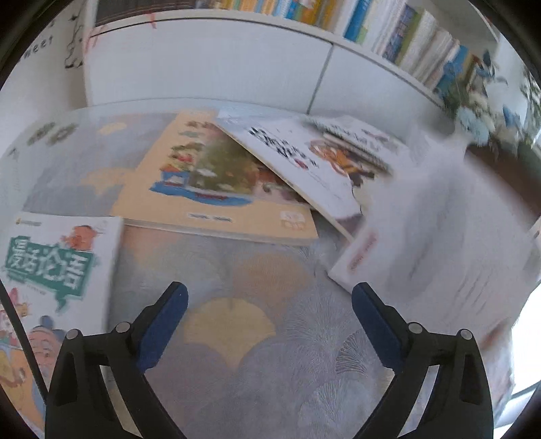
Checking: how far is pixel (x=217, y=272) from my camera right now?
0.134 m
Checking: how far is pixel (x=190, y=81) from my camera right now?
0.299 m
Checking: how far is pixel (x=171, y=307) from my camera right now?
0.091 m
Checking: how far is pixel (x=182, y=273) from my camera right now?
0.126 m
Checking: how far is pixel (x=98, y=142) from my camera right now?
0.193 m
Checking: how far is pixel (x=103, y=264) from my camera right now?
0.111 m
